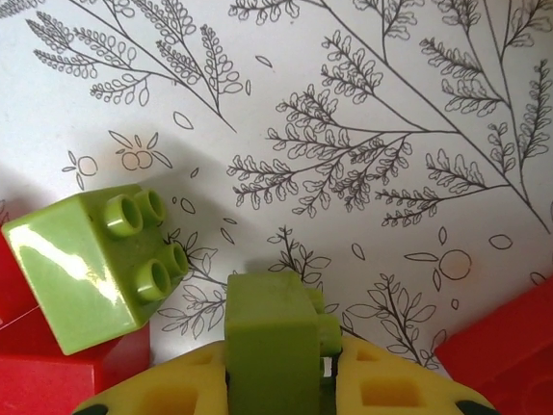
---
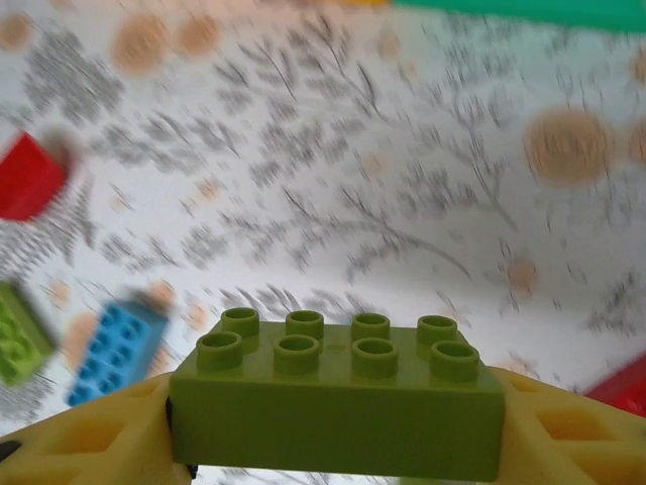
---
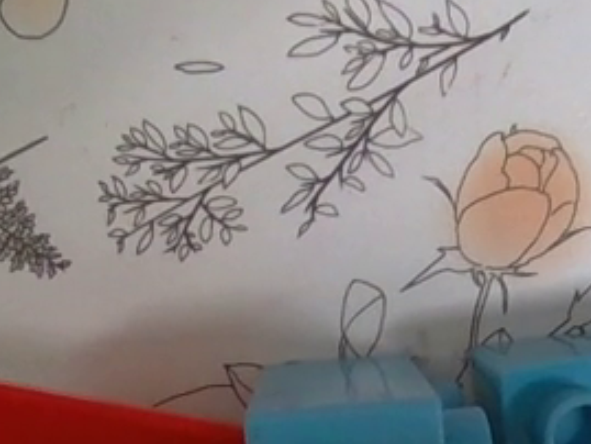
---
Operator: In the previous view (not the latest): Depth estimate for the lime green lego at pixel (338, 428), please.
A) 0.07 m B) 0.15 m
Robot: A)
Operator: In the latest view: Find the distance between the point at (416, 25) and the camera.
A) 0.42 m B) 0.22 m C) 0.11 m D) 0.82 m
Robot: C)
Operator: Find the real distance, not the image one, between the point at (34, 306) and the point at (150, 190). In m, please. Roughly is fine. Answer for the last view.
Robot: 0.02 m
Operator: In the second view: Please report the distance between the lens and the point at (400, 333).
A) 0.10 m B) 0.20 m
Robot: A)
